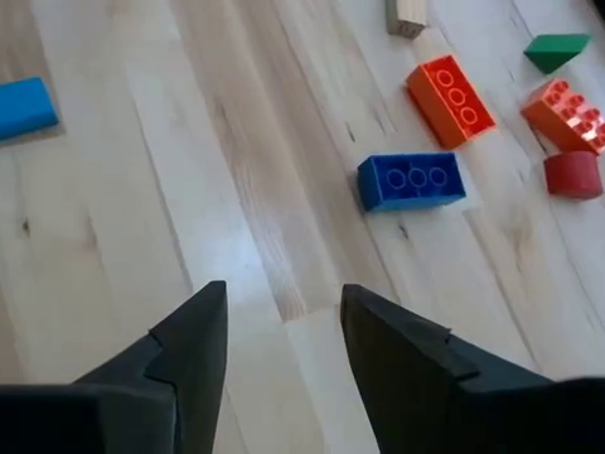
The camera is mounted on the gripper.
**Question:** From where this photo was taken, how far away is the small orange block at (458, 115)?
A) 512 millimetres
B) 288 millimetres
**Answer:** B

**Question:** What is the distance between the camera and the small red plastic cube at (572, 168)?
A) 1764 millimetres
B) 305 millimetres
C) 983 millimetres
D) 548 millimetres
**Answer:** B

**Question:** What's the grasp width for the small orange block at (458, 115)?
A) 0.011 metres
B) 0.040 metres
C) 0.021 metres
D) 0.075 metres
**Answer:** B

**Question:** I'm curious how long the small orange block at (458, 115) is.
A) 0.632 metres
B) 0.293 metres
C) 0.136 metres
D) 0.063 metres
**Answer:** D

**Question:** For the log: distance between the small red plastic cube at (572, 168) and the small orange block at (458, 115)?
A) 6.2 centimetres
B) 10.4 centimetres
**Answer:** B

